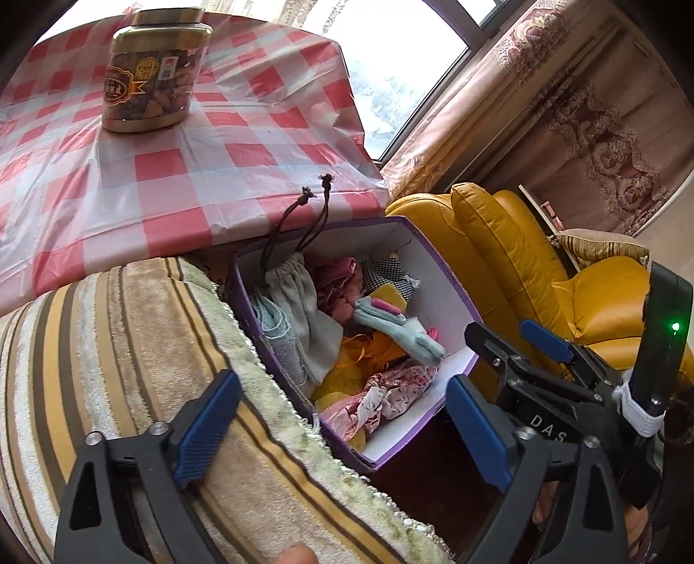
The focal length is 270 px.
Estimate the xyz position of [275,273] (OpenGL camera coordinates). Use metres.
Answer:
(-0.067, 0.025, -0.260)

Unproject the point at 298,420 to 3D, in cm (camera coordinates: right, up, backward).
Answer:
(-2.3, -6.3, -12.7)

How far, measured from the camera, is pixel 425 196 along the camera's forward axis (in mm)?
706

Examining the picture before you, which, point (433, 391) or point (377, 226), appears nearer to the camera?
point (433, 391)

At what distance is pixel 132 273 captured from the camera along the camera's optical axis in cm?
12.7

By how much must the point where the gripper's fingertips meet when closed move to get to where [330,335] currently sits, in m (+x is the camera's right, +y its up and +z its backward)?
(-0.014, -0.008, -0.181)

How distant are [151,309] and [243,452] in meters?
0.084

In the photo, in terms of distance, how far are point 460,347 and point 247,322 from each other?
0.345 metres

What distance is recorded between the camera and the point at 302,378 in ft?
0.802

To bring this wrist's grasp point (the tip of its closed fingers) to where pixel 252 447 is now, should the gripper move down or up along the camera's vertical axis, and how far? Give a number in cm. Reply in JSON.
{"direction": "down", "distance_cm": 2.3}

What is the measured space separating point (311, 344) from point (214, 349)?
16.7 centimetres

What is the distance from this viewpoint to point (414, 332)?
0.949ft

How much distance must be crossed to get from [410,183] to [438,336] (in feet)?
3.168

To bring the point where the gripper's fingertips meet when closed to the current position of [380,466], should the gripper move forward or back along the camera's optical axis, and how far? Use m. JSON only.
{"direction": "forward", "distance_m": 0.063}

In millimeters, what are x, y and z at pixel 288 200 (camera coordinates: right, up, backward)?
(-56, 102, -260)

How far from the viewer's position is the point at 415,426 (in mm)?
243

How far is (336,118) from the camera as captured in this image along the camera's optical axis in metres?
0.355

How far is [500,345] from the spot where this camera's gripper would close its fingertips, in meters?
0.095

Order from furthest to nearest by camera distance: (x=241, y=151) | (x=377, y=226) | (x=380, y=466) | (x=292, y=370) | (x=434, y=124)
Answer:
1. (x=434, y=124)
2. (x=377, y=226)
3. (x=241, y=151)
4. (x=292, y=370)
5. (x=380, y=466)

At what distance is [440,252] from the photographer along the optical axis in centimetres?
65.9

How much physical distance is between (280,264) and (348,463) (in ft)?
0.678

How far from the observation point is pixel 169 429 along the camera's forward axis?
6.3 cm

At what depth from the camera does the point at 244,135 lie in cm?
29.5

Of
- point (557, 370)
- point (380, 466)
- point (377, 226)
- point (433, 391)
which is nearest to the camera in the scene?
point (380, 466)

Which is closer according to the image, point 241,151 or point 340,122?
point 241,151

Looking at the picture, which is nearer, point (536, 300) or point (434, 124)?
point (536, 300)

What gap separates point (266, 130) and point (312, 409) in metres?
0.366
